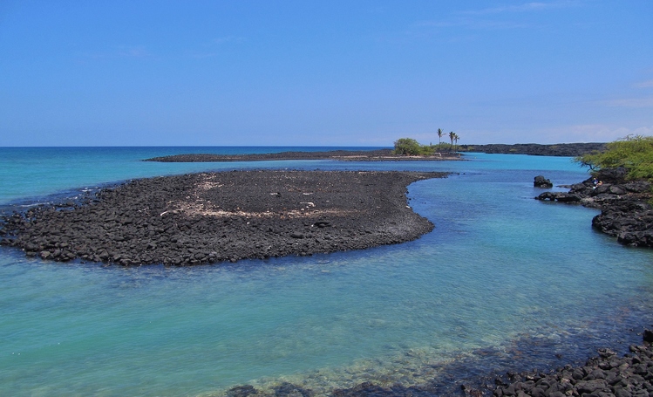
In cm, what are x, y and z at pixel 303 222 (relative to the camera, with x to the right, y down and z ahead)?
(-117, 121, 2198)

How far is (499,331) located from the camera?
11055mm

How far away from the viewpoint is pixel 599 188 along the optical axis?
38.7 metres

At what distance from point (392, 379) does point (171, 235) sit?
44.2ft

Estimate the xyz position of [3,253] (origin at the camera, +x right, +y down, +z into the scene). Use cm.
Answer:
(-1335, 227, 1769)

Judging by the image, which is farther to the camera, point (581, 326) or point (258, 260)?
point (258, 260)

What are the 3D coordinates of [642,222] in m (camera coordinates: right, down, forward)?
(17.37, 1.34, 23.52)

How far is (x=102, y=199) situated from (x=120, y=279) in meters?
18.6

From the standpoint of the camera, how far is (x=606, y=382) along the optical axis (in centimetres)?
791

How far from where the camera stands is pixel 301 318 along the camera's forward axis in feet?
38.8

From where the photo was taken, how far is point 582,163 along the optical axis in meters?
55.9

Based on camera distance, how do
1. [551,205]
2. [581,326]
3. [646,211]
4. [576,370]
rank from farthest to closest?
[551,205]
[646,211]
[581,326]
[576,370]

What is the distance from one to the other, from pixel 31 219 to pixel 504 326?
23.8 m

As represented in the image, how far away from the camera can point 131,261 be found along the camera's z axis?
53.2ft

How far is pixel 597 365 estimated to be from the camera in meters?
8.98

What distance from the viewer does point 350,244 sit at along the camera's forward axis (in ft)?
62.6

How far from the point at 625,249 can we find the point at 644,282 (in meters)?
5.67

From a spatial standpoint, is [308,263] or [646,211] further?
[646,211]

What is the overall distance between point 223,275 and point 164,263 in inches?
106

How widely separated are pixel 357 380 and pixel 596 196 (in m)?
36.8

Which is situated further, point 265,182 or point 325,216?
point 265,182

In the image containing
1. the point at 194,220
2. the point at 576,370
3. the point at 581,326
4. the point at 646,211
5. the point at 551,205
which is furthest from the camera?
the point at 551,205

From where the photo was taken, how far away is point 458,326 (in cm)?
1138
